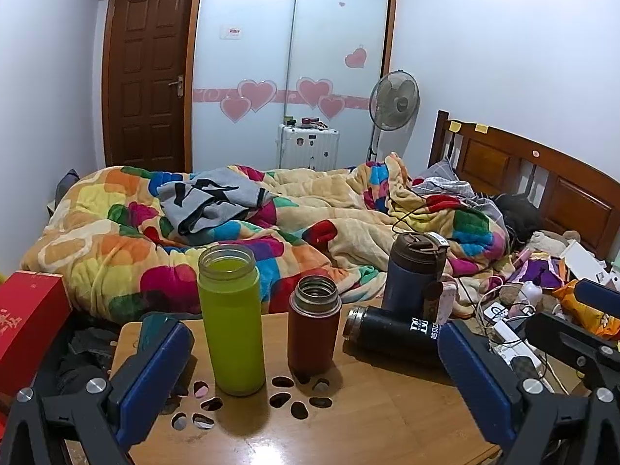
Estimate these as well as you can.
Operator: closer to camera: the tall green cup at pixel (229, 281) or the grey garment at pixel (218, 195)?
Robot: tall green cup
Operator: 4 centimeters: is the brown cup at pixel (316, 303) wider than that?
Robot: yes
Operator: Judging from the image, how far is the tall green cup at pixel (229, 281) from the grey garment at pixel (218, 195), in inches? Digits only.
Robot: 26.5
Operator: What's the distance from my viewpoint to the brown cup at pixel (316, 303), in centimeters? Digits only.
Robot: 31.5
